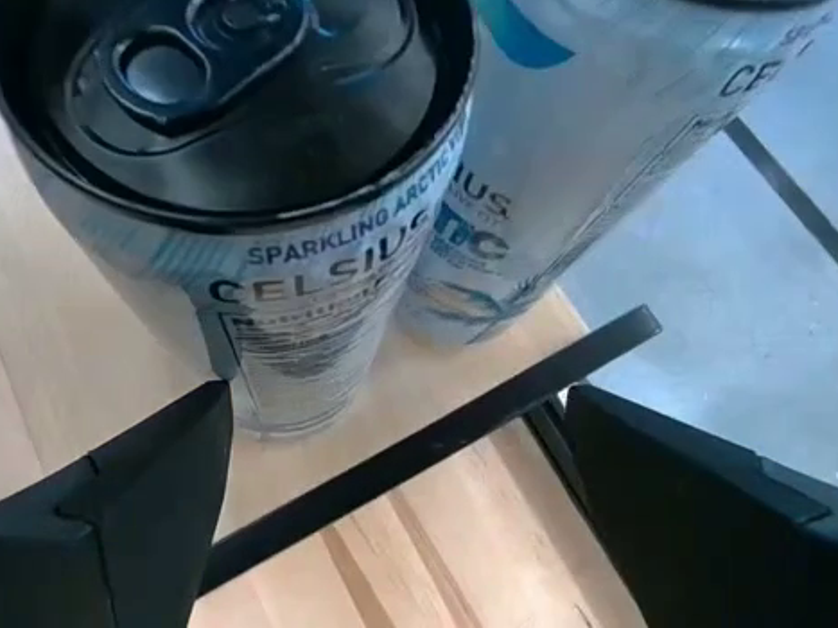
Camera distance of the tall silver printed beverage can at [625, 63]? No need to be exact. Roughly 8 centimeters.
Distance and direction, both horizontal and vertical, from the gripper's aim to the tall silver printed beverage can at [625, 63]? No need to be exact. Right: 3 centimeters, up: 6 centimeters.
